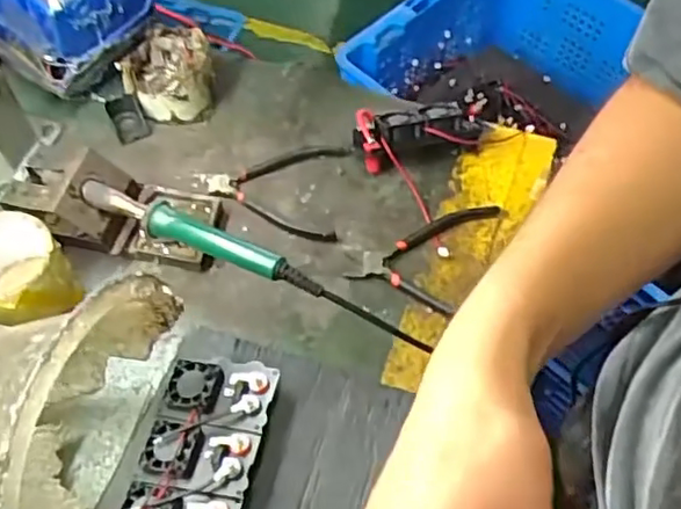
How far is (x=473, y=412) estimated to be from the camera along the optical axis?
296 millimetres

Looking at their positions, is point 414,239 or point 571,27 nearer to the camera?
point 414,239

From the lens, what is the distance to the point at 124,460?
0.560 meters

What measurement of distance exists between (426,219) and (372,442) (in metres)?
0.221

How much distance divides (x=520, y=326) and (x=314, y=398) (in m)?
0.306

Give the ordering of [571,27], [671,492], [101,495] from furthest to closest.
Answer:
[571,27], [101,495], [671,492]

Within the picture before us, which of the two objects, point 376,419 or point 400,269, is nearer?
point 376,419

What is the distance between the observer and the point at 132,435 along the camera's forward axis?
1.897ft

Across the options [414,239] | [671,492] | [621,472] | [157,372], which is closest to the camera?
[671,492]

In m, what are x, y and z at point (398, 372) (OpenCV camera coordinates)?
(0.049, 0.100, 0.606)

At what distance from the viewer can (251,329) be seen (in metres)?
0.622

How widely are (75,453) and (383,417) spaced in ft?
0.807

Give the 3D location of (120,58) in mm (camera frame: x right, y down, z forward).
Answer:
(-222, -197, 723)

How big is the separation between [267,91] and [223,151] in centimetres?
9.1

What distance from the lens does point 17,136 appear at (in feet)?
2.247

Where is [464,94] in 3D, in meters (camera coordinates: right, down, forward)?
(0.185, -0.238, 1.069)

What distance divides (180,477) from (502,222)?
0.369 m

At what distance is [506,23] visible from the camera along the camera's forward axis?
115.6 cm

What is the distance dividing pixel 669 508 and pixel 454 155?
430mm

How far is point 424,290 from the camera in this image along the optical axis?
64.8cm

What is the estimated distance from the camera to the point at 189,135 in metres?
0.732

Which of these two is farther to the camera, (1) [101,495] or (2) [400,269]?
(2) [400,269]

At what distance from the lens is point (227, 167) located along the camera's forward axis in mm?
719
